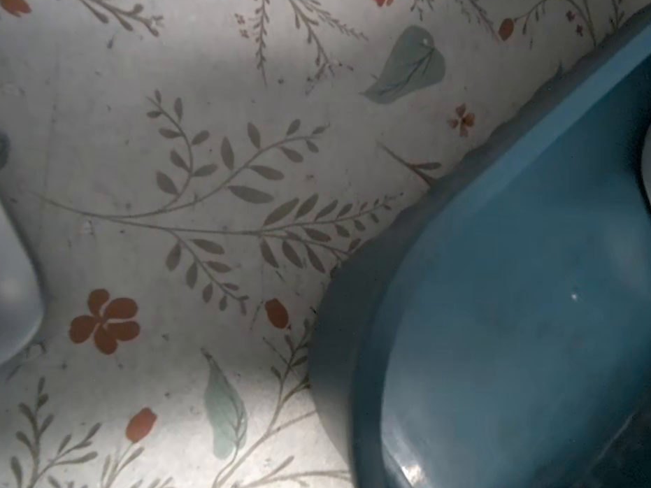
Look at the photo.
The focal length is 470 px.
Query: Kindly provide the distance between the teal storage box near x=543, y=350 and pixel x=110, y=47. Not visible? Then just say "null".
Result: 17.1 centimetres
